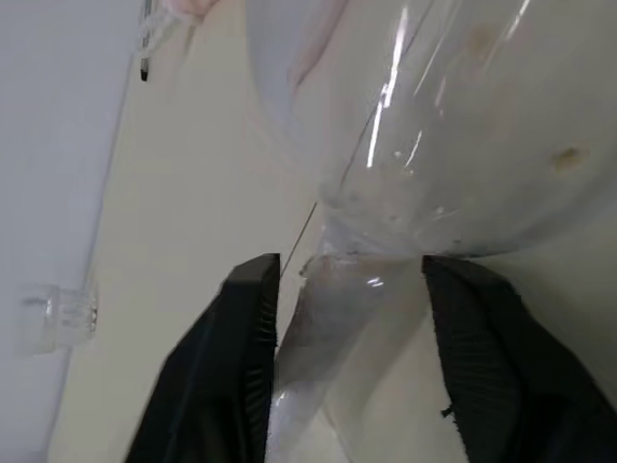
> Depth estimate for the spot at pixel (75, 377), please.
50.4 centimetres
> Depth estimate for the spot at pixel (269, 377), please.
7.6 centimetres
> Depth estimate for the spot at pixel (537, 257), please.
8.7 centimetres
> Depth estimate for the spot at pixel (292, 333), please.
10.4 centimetres
